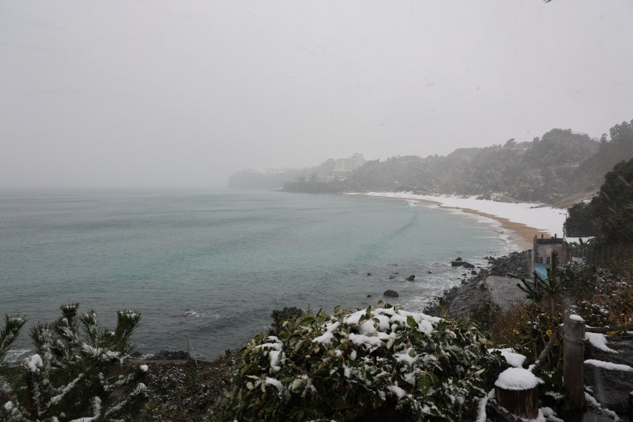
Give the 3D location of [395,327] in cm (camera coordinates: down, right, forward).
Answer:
(76, 52, 219)

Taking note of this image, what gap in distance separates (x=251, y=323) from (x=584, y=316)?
1672cm

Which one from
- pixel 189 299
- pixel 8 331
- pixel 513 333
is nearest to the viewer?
pixel 8 331

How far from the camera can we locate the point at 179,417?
370 inches

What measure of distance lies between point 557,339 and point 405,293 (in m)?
21.1

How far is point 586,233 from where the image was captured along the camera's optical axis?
30.5 metres

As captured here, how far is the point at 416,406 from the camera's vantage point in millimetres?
1860

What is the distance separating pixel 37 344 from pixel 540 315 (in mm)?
5774

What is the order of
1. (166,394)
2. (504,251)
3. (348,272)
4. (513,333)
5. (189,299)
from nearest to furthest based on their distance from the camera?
(513,333) → (166,394) → (189,299) → (348,272) → (504,251)

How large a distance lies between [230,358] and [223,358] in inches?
22.5

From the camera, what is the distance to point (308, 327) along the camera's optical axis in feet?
7.37

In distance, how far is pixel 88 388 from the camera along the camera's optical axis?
140 inches

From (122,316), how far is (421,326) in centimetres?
329

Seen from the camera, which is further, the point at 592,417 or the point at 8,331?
the point at 8,331

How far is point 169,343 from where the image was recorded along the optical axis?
17.1m

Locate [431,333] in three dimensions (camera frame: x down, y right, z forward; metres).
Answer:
(0.81, 0.77, 2.22)

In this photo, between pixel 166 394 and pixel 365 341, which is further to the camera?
pixel 166 394

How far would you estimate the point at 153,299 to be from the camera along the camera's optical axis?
24.5 meters

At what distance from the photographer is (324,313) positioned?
240cm

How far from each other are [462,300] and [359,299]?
21.0 ft

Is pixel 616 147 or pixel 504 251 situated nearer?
pixel 504 251

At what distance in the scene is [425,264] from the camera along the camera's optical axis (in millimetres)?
31875

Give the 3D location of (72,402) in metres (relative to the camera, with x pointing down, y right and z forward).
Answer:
(2.00, -2.56, 3.50)
